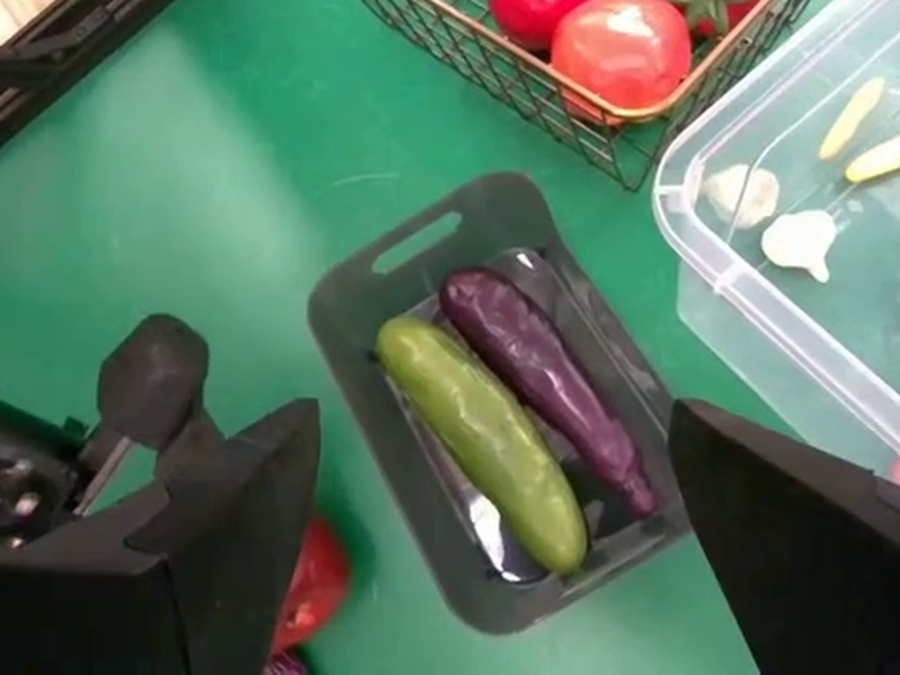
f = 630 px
Q: Along the line the hand is pointing, how far ahead of the fingertips does the purple eggplant at 545,383 lie?
A: Approximately 0.207 meters.
Q: from the fingertips, is the green cucumber at 474,436 under 0.1 meters away
Reply YES or NO.
A: NO
Q: Figure out whether the dark tray at 344,304 lies left or right of the hand.
A: Easy: left.
